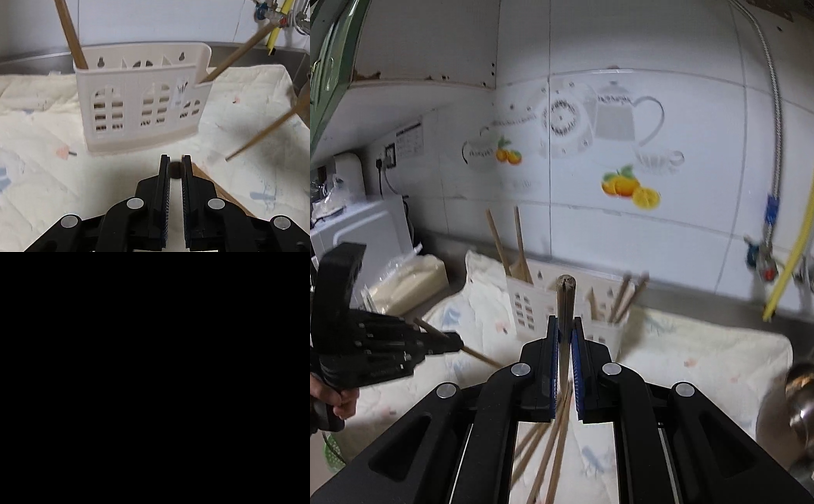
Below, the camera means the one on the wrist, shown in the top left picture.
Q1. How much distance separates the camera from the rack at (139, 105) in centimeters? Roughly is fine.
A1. 27

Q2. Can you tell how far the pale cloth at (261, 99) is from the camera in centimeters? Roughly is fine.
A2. 47

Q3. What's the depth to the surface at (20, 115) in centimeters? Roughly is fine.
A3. 31

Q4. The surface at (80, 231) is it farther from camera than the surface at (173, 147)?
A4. no

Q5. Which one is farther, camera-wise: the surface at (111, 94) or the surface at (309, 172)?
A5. surface at (309, 172)

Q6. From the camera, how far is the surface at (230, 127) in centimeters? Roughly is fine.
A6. 39

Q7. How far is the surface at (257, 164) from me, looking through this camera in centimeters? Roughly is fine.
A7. 32

